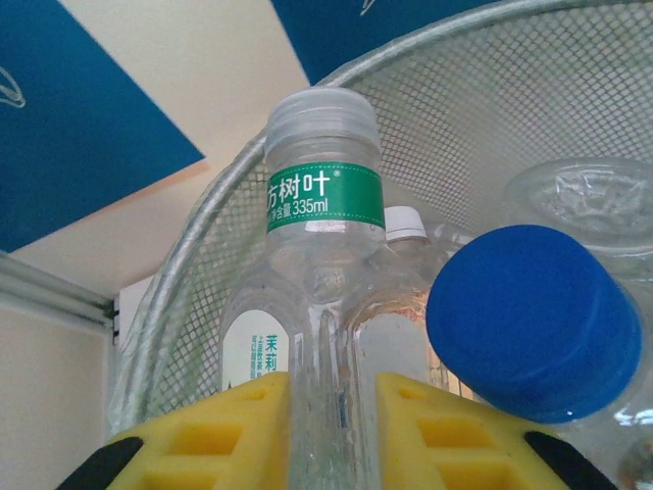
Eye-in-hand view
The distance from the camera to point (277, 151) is 5 inches.
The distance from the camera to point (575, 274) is 3 inches.
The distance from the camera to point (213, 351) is 6 inches.
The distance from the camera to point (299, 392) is 4 inches.
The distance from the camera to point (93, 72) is 12 inches.
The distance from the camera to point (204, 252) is 6 inches.
